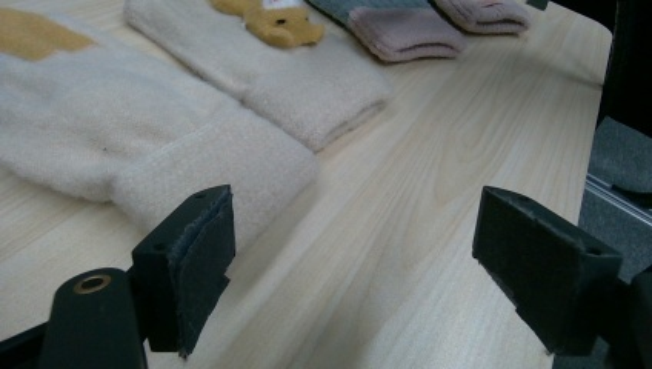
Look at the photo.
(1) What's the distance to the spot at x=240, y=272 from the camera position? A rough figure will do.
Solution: approx. 13 centimeters
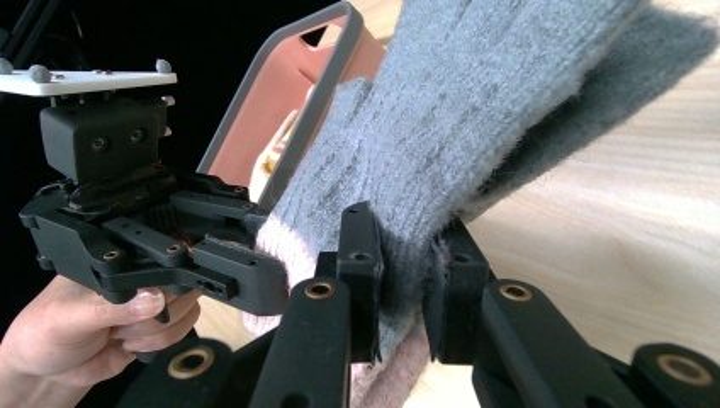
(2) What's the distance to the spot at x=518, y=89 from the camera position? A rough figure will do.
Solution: approx. 8 centimeters
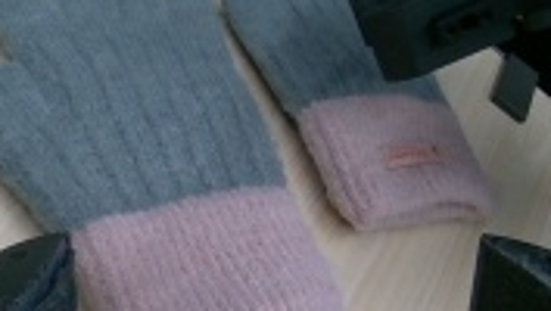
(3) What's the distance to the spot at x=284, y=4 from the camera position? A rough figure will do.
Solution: approx. 30 centimeters
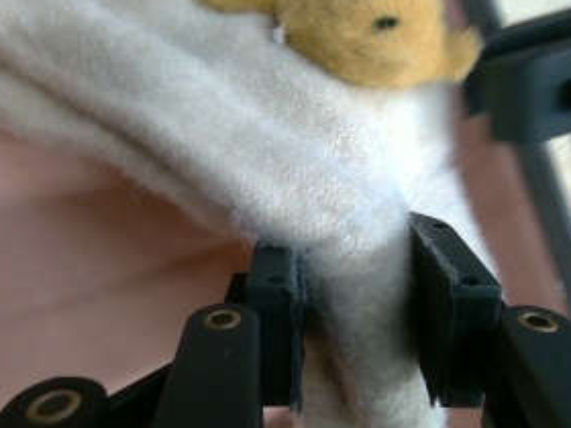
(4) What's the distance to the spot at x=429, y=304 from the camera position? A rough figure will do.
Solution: approx. 8 centimeters
